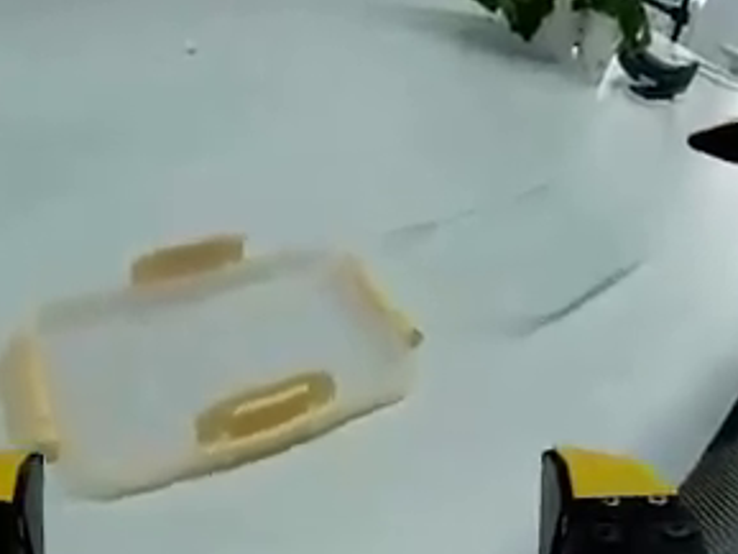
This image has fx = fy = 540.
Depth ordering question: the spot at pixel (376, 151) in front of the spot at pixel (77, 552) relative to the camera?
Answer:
No.
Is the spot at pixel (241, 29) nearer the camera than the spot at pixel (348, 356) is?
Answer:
No.
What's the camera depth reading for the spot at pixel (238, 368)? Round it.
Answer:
26 cm from the camera.
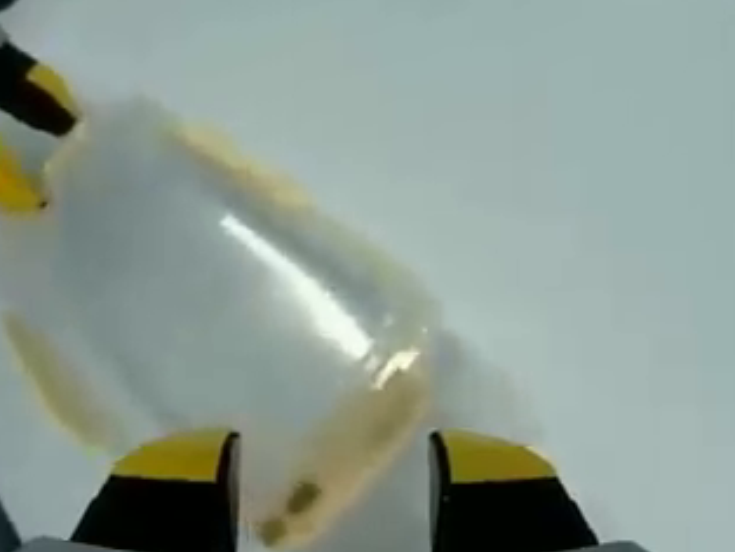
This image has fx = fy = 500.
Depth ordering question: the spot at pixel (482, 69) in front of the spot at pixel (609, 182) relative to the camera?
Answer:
No.
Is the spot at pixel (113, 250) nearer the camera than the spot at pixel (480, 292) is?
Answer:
No.
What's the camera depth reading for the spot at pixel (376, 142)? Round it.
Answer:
24 cm from the camera.
